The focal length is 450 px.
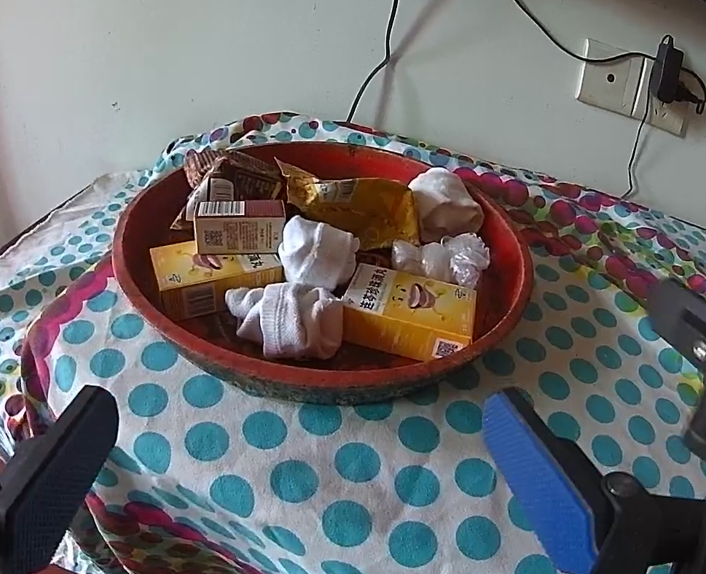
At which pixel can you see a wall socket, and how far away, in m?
(632, 88), 0.464 m

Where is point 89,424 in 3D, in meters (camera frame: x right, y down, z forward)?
(-0.059, 0.033, 0.087)

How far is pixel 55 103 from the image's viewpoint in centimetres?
71.4

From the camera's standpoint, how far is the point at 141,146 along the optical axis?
0.727 metres

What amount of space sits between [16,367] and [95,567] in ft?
1.476

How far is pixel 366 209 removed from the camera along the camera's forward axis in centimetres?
35.7

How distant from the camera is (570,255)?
0.404 meters

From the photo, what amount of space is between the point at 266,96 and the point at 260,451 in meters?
0.547

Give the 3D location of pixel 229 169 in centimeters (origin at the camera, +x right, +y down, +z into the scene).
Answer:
(-9.8, -9.3, 33.8)

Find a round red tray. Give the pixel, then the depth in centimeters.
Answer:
(307, 380), 22.1 centimeters

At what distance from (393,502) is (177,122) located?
68.5 cm

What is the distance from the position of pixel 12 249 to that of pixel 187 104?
0.375m

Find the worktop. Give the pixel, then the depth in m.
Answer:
(380, 482), 0.220 m

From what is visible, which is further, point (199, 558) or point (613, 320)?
point (613, 320)

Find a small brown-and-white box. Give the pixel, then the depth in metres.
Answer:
(237,227), 0.292 metres

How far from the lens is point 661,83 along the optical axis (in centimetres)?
41.0

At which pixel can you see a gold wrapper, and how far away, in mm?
(366, 208), 357 mm

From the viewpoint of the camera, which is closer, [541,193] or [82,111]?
[541,193]

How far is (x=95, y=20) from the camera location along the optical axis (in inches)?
23.18

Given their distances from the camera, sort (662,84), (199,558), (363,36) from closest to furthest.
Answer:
1. (199,558)
2. (662,84)
3. (363,36)

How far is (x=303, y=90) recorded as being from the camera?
1.964ft

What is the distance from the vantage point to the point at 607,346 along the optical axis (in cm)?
31.9
